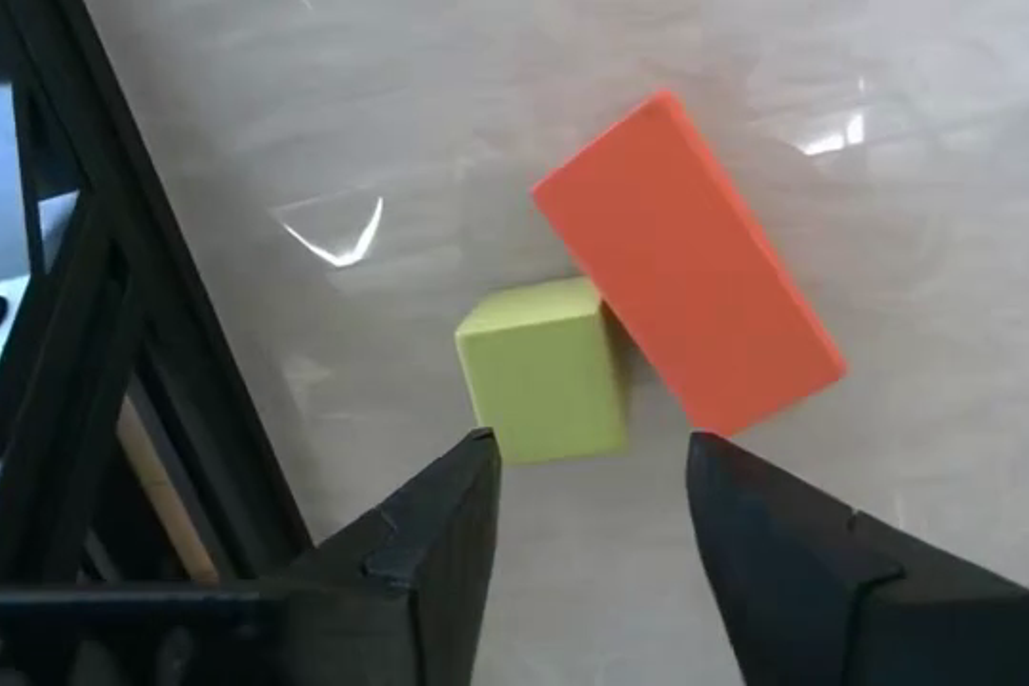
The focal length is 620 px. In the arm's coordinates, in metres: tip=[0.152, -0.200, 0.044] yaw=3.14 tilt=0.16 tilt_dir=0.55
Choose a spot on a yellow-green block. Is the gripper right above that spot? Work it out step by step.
Yellow-green block: pixel (542, 372)
Where the gripper would land: (599, 424)
Gap right in the picture ~ -0.011 m
Gap up in the picture ~ 0.010 m
Picture right, in the arm's axes = (cos(yaw), sin(yaw)) = (cos(3.14), sin(3.14)) = (-1.000, 0.002)
Picture up, in the arm's axes = (-sin(yaw), cos(yaw)) = (-0.002, -1.000)
Move = gap right * picture right + gap up * picture up = -0.011 * (-1.000, 0.002) + 0.010 * (-0.002, -1.000) = (0.011, -0.010) m
New position = tip + move = (0.152, -0.200) + (0.011, -0.010) = (0.163, -0.210) m
Length of the move = sqrt(0.011**2 + (-0.010)**2) = 0.015 m
Lined up (within 0.02 m)? 0.015 < 0.02, so yes
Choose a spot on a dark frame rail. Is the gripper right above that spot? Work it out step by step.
Dark frame rail: pixel (39, 343)
Where the gripper would land: (599, 424)
Gap right in the picture ~ -0.113 m
Gap up in the picture ~ 0.013 m
Picture right, in the arm's axes = (cos(yaw), sin(yaw)) = (cos(3.14), sin(3.14)) = (-1.000, 0.002)
Picture up, in the arm's axes = (-sin(yaw), cos(yaw)) = (-0.002, -1.000)
Move = gap right * picture right + gap up * picture up = -0.113 * (-1.000, 0.002) + 0.013 * (-0.002, -1.000) = (0.113, -0.013) m
New position = tip + move = (0.152, -0.200) + (0.113, -0.013) = (0.265, -0.213) m
Length of the move = sqrt(0.113**2 + (-0.013)**2) = 0.114 m
Lined up (within 0.02 m)? 0.114 >= 0.02, so no
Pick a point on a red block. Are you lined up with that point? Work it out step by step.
Red block: pixel (690, 265)
Where the gripper would land: (599, 424)
Gap right in the picture ~ 0.016 m
Gap up in the picture ~ 0.028 m
Picture right, in the arm's axes = (cos(yaw), sin(yaw)) = (cos(3.14), sin(3.14)) = (-1.000, 0.002)
Picture up, in the arm's axes = (-sin(yaw), cos(yaw)) = (-0.002, -1.000)
Move = gap right * picture right + gap up * picture up = 0.016 * (-1.000, 0.002) + 0.028 * (-0.002, -1.000) = (-0.016, -0.028) m
New position = tip + move = (0.152, -0.200) + (-0.016, -0.028) = (0.136, -0.228) m
Length of the move = sqrt((-0.016)**2 + (-0.028)**2) = 0.032 m
Lined up (within 0.02 m)? 0.032 >= 0.02, so no
